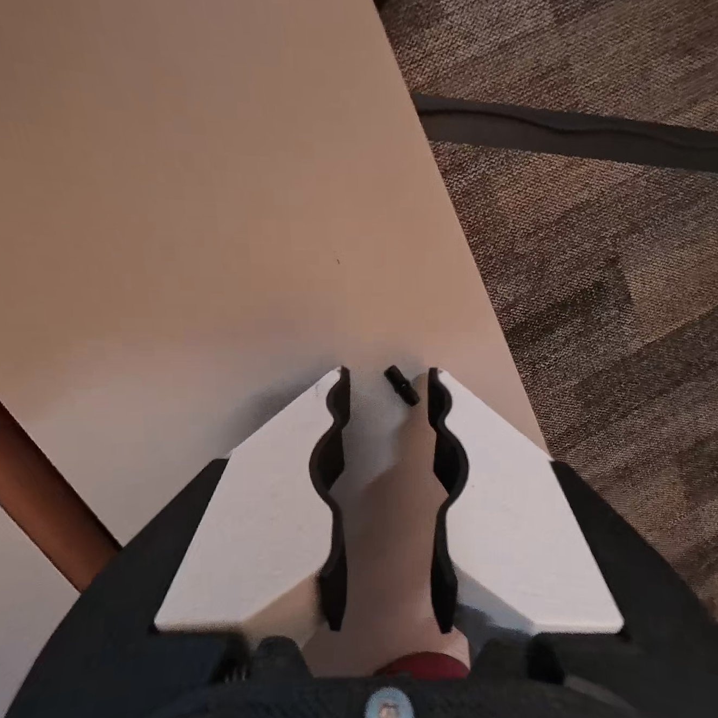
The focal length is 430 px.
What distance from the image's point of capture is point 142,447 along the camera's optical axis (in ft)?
0.490

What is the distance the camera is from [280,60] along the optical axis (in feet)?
0.468

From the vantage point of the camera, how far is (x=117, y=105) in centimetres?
13.8

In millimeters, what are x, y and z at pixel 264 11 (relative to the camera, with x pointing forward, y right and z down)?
(141, -25, -97)

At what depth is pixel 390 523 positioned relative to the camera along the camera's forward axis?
166 millimetres

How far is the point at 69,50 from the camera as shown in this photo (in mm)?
135

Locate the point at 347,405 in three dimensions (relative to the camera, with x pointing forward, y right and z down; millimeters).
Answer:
(128, -2, 15)

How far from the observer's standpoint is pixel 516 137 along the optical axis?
894 millimetres

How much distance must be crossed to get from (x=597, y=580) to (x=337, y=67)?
0.153 meters

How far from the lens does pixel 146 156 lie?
140 millimetres

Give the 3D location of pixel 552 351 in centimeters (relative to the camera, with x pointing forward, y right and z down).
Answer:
(95.0, 44.1, -0.7)

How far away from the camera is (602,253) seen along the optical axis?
943 mm

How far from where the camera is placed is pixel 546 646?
5.5cm

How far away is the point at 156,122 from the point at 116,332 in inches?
2.44
